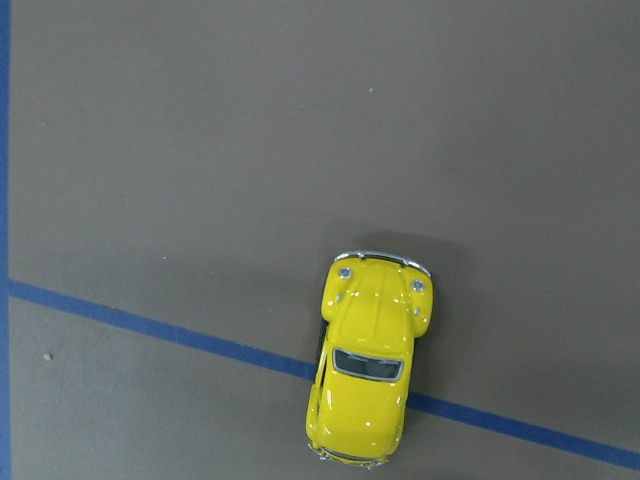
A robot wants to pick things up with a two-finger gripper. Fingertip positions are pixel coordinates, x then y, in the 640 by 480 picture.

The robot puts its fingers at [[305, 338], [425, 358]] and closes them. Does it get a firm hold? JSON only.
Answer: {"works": true}

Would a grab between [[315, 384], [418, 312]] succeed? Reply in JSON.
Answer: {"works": false, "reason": "too_narrow"}

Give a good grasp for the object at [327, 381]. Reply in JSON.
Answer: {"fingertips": [[298, 340], [432, 359]]}

